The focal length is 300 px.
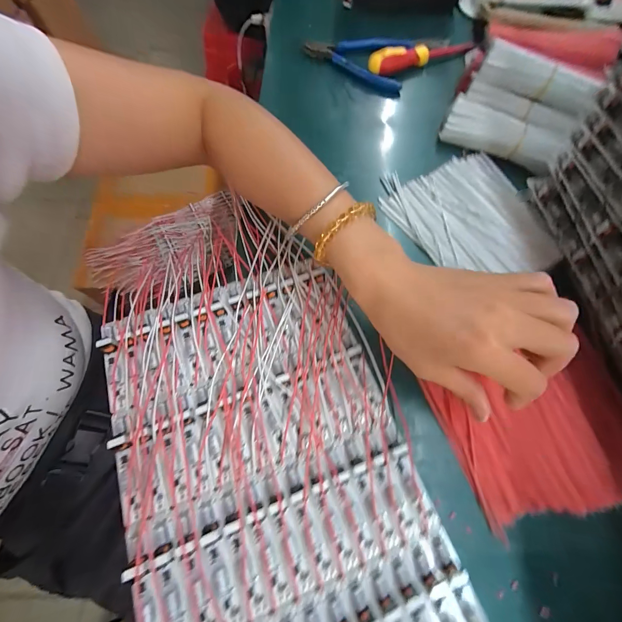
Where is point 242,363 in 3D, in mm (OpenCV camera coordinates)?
(-56, 43, 240)

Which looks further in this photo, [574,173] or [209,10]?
[209,10]

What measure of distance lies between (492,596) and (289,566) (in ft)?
0.427

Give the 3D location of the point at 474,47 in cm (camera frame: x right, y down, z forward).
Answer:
(21.0, -34.0, 38.3)

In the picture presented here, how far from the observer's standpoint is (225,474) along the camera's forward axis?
20.9cm

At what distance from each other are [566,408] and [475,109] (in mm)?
311

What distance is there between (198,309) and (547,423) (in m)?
0.278

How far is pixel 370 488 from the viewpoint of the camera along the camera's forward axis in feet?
0.681

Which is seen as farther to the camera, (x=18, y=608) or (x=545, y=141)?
(x=18, y=608)

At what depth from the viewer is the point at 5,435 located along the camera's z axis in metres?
0.198

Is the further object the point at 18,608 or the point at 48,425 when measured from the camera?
the point at 18,608

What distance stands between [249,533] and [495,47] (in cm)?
47.8

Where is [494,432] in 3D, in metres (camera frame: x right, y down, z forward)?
(0.133, 0.088, 0.215)

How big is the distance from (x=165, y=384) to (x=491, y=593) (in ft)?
0.867

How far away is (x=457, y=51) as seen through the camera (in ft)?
1.270

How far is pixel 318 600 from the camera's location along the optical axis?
18.4 centimetres

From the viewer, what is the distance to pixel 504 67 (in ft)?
0.999

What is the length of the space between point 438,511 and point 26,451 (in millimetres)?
301

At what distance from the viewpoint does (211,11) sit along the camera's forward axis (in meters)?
1.269

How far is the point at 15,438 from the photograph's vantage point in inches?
8.15

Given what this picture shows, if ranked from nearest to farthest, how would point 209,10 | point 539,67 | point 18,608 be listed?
point 539,67
point 18,608
point 209,10

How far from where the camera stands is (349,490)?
0.207m

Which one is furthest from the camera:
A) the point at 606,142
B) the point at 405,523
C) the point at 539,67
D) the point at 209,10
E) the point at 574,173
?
the point at 209,10
